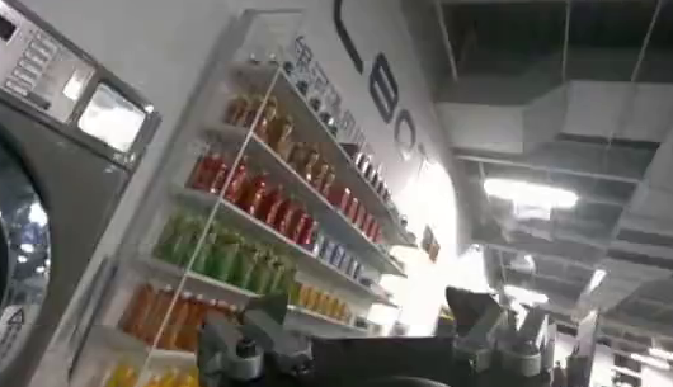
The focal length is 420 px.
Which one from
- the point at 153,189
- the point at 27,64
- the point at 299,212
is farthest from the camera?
the point at 299,212

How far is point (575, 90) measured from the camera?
4.677 meters

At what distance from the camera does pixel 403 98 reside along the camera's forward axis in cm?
426.7

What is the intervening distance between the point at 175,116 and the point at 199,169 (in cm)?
26.6

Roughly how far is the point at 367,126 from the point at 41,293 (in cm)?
318.0

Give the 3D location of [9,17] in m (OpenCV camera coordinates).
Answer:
(-0.454, -0.245, 0.601)

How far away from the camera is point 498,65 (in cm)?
503.5

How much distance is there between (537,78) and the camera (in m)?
4.745

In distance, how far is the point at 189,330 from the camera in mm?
1902

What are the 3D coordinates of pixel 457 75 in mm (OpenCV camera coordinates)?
(1475, -1431, 5073)

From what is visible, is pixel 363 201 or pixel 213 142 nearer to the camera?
pixel 213 142

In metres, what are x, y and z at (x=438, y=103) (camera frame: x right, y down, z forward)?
(1.277, -1.121, 5.221)

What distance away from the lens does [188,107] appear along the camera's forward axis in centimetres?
203.1

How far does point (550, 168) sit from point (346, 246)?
4.093 metres

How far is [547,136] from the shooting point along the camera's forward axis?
18.036 ft

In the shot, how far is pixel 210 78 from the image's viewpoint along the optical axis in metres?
2.091

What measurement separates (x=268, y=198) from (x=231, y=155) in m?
0.351

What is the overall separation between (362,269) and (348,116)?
1.419m

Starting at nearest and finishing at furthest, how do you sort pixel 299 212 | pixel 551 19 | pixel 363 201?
pixel 299 212 → pixel 363 201 → pixel 551 19

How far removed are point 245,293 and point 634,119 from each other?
493.3 cm

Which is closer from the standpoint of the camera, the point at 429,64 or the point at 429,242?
the point at 429,64

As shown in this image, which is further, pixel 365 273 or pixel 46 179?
pixel 365 273

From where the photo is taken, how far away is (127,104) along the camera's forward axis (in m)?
0.794
